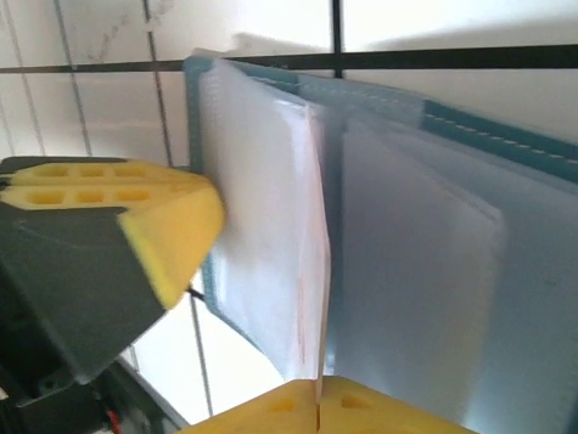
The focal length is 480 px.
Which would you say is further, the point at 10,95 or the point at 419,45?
the point at 10,95

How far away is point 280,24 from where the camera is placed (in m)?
0.13

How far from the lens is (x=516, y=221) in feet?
0.30

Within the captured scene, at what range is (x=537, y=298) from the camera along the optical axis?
9.1cm

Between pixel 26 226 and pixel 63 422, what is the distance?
28.2 cm

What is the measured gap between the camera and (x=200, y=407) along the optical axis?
26.1 centimetres

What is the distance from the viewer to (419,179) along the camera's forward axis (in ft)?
0.34

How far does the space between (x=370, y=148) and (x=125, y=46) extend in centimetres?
14.1

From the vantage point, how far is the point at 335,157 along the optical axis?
12.4cm

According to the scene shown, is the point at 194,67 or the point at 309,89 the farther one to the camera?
the point at 194,67

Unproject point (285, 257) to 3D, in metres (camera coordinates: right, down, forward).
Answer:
(-0.001, 0.012, 0.149)

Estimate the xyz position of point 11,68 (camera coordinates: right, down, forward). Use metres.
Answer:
(-0.204, -0.109, 0.361)

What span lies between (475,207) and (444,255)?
0.01 metres

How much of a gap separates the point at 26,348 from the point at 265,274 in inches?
3.00

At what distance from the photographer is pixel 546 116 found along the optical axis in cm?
8.6

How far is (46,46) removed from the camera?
0.941ft

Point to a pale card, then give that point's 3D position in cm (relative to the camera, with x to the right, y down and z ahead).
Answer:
[316,247], at (0.8, 0.8, 13.2)

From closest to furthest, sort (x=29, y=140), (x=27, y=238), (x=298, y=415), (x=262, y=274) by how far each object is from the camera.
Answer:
(x=298, y=415) → (x=27, y=238) → (x=262, y=274) → (x=29, y=140)
